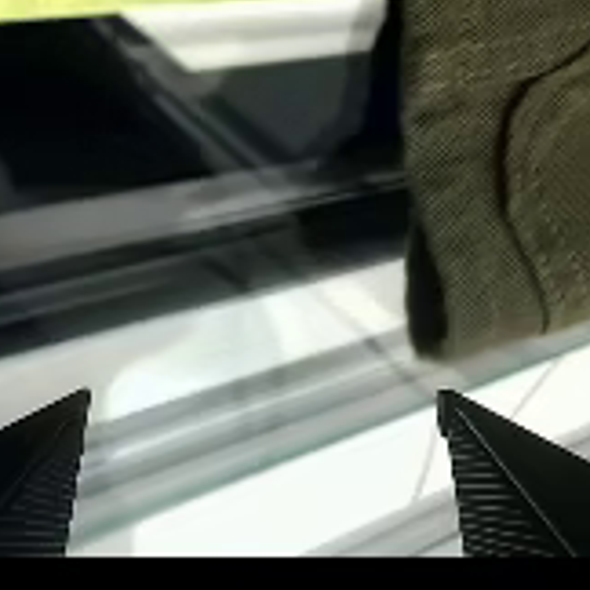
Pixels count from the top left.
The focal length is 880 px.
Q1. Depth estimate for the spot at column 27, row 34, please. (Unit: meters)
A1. About 0.149 meters

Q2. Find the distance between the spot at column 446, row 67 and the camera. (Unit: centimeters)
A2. About 20.2 centimeters

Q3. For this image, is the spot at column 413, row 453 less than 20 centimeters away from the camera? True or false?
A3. False

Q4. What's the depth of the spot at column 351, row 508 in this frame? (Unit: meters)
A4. About 0.285 meters

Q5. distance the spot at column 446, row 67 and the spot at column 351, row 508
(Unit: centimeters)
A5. About 14.8 centimeters

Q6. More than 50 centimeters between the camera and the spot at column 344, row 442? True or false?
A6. False

